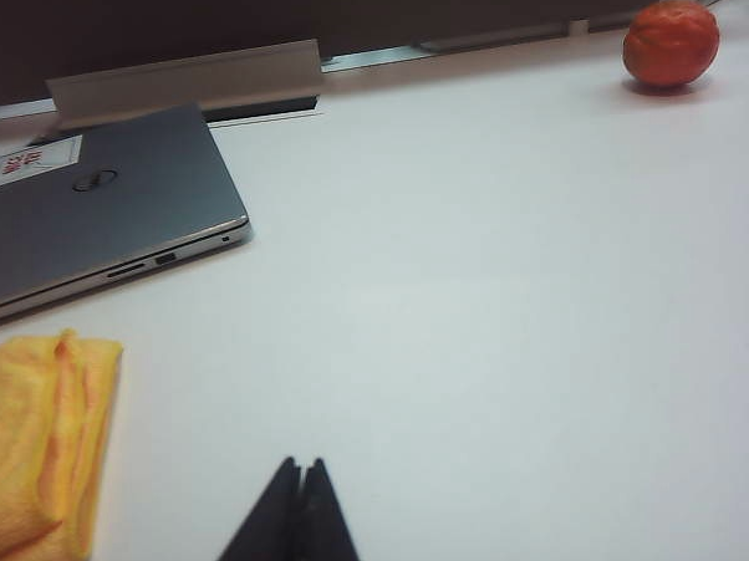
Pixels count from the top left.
Prompt: Which side should the gripper move toward to decrease its distance from the laptop located at (91, 215)?
A. left
B. right
Response: A

Prompt: Image-space vertical direction needed to move the laptop located at (91, 215) onto the rag located at (23, 444): up or down?
A. down
B. up
Response: A

Prompt: In this wrist-camera image, is the rag located at (23, 444) closer to the camera than the laptop located at (91, 215) or farther from it?
A. closer
B. farther
Response: A

Prompt: Is the gripper located right or left of the rag located at (23, 444) in the camera view?
A. left
B. right
Response: B

